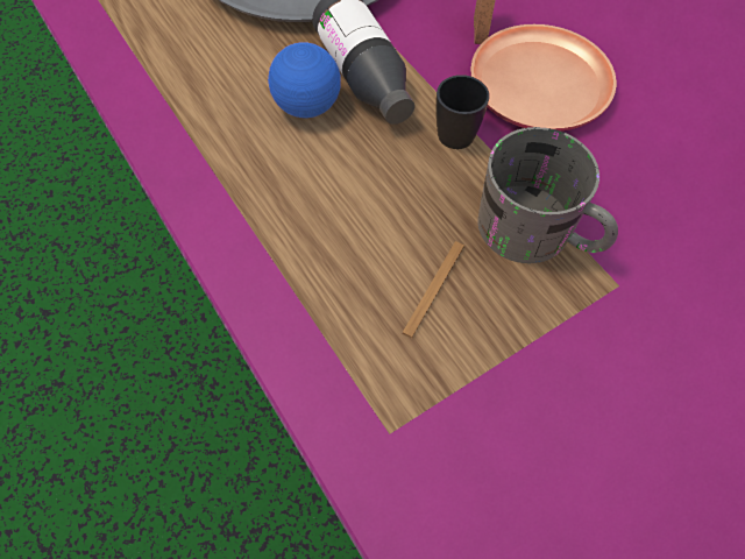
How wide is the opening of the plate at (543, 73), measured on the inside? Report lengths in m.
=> 0.136
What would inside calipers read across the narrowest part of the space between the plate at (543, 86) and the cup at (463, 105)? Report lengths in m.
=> 0.018
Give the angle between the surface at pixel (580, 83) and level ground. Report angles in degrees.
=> 0
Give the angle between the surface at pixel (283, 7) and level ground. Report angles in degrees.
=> 2
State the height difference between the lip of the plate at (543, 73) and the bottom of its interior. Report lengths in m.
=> 0.012
